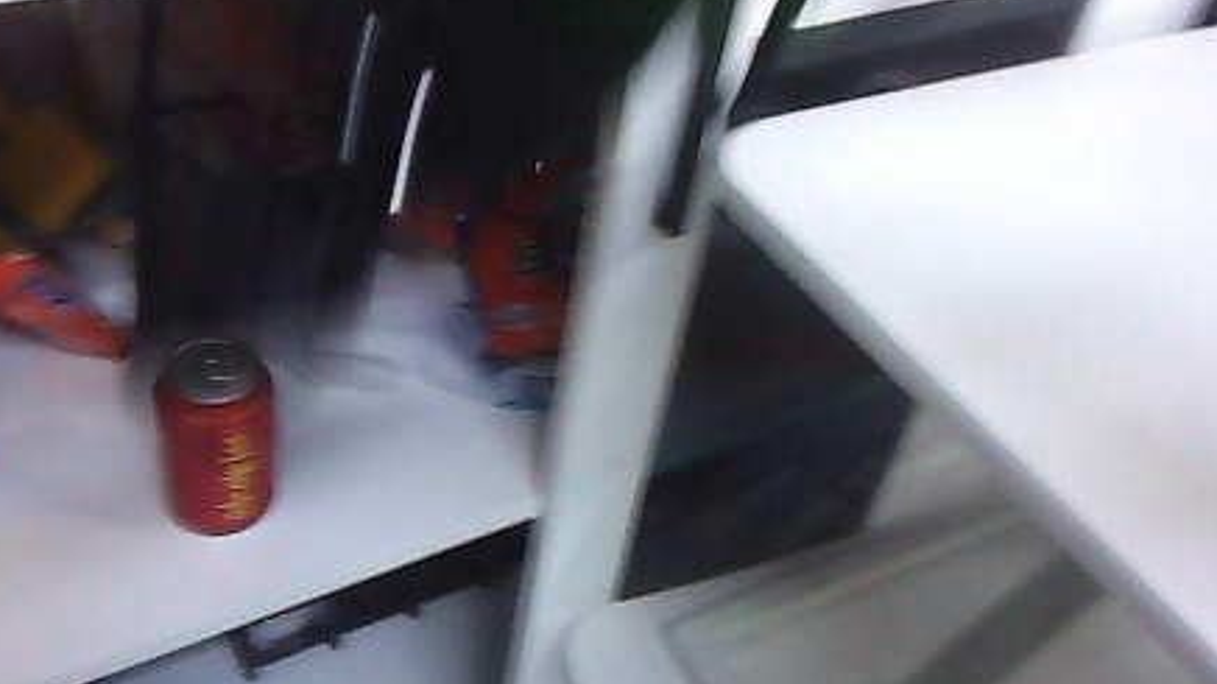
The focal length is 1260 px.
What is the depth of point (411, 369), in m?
0.87
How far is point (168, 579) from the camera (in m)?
0.73
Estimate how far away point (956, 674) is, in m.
0.84
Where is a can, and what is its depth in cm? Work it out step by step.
Pixel: (213, 389)
Edge pixels: (163, 441), (274, 433)
Size in the image = √((274 - 163)² + (441 - 433)²) = 111 px
Actual size ≈ 6.2 cm
Distance = focal length × actual size / size in the image = 1260 × 6.2 / 111 = 70.4 cm
